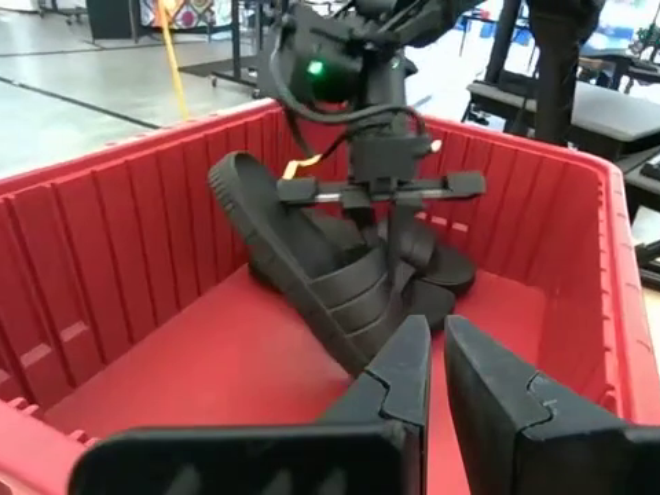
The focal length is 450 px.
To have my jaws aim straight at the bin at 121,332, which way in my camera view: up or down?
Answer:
down
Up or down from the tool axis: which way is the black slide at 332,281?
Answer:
down
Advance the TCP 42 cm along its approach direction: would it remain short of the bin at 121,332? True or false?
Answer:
false
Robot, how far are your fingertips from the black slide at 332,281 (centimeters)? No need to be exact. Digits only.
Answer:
25
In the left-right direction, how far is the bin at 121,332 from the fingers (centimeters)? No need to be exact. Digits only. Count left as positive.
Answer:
27
